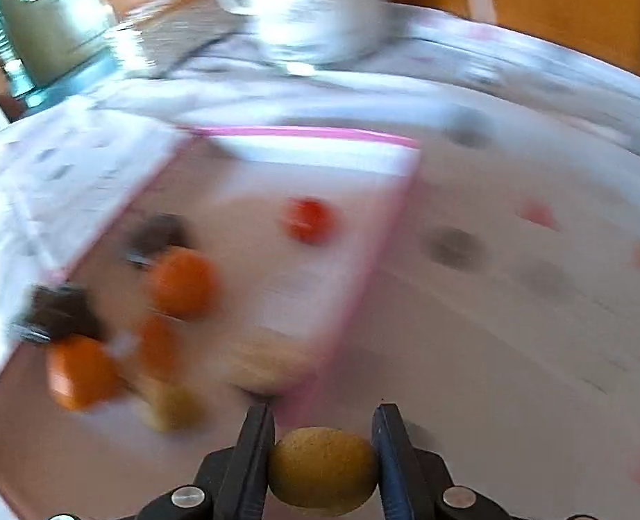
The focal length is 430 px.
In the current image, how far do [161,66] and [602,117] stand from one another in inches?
22.98

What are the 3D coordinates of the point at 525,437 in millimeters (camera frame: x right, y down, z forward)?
(92, 77, 162)

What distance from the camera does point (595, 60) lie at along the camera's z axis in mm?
320

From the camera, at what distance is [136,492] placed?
6.73 inches

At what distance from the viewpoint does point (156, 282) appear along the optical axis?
0.726ft

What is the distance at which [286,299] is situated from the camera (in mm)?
233

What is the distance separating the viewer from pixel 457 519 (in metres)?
0.07

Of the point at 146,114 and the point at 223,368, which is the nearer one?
the point at 223,368

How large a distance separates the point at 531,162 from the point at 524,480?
0.708 feet

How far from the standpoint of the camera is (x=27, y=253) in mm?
340

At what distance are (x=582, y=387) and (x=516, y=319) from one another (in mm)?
50

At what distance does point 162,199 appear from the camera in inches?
12.57

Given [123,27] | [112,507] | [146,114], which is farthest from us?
[123,27]

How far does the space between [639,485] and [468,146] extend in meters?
0.25

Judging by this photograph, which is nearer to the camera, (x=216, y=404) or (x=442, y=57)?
(x=216, y=404)

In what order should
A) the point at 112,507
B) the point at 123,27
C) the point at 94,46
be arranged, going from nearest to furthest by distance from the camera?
the point at 112,507, the point at 123,27, the point at 94,46

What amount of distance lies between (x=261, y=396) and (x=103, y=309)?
0.493 ft

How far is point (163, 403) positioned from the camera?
7.04 inches

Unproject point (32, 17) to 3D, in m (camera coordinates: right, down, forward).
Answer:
(-2.732, -2.427, 2.919)

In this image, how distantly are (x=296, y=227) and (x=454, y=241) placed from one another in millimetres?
92

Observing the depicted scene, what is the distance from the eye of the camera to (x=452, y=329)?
20.4 cm

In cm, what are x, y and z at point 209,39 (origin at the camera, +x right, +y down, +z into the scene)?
(-17.6, -35.8, 60.8)

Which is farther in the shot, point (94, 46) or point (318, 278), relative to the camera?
point (94, 46)
